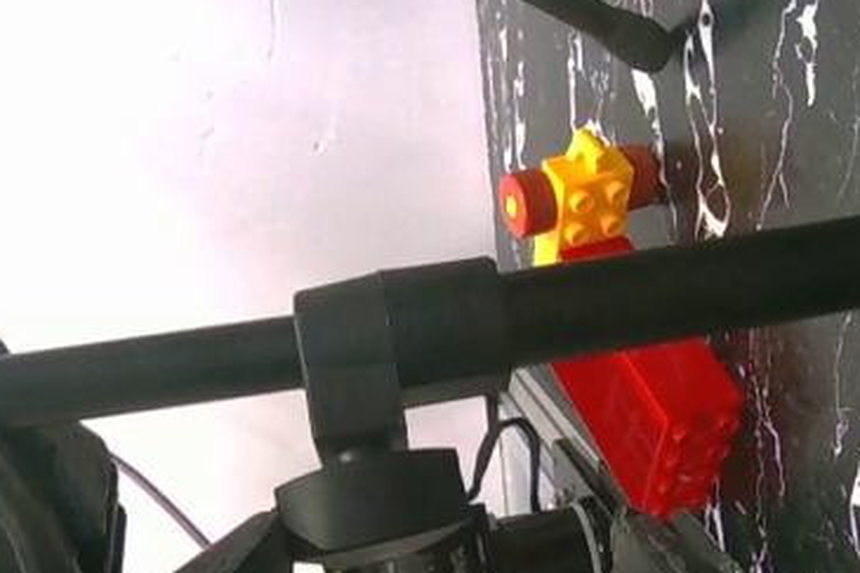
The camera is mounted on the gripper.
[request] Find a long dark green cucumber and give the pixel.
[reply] I can't see the long dark green cucumber here.
[request] Is the fingertip distance to the pole at (745, 272) shorter than 4 inches? (Y/N)
[reply] Y.
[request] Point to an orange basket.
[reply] This image doesn't seem to have an orange basket in it.
